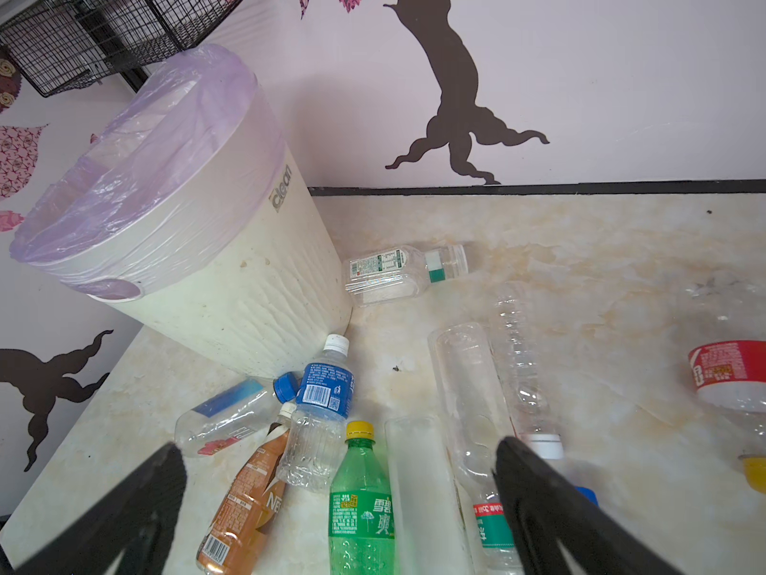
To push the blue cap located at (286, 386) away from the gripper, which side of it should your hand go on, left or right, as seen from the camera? right
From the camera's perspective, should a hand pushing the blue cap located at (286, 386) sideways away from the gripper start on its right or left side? right
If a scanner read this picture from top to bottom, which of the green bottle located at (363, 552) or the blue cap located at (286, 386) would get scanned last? the green bottle
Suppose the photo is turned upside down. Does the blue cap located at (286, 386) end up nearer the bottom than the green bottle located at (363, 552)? yes
